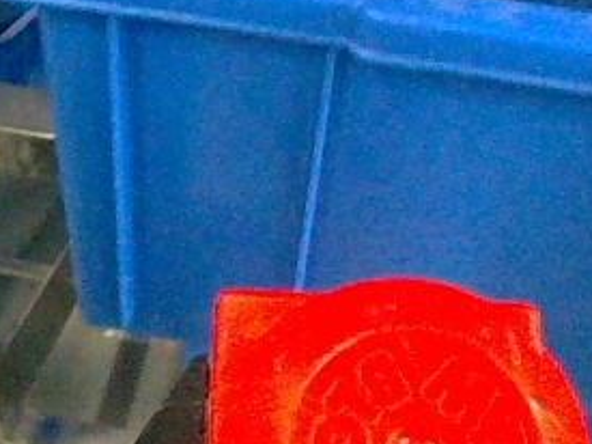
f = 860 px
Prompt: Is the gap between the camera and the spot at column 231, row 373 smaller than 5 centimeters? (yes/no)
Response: no

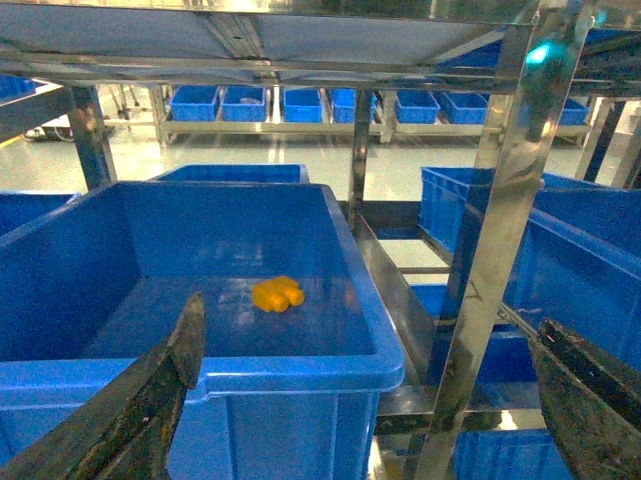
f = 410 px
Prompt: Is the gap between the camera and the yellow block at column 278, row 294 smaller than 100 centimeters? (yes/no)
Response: yes

